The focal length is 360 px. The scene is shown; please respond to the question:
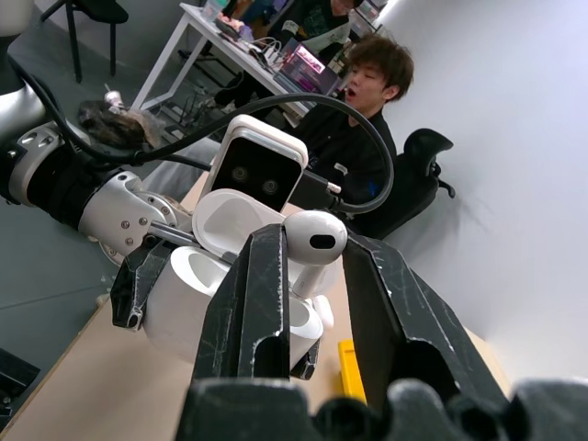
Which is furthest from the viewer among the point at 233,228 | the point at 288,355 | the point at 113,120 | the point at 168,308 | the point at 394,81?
the point at 113,120

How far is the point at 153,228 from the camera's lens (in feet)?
0.54

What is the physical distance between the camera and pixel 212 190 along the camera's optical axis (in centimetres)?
19.2

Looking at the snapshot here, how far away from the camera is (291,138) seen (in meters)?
0.19

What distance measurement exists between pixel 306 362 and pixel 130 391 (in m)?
0.18

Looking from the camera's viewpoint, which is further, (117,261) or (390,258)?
(117,261)

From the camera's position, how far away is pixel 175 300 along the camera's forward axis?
0.363 ft

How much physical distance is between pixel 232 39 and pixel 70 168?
177.4 cm

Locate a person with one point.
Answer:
(342, 140)

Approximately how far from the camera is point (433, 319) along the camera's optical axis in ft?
0.21

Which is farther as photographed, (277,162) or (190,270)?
(277,162)

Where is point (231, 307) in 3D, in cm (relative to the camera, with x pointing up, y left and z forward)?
(-1.6, 1.0, 6.5)

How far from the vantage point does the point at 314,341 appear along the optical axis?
12.7 cm

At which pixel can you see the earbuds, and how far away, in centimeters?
(314, 241), 9.4 centimeters

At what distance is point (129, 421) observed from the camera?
0.24 meters

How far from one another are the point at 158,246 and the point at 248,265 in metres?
0.10

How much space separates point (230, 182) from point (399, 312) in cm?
14.0

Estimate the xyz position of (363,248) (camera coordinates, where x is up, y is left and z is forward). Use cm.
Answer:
(-0.7, -1.7, 8.4)

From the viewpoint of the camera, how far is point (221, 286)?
7.1 cm
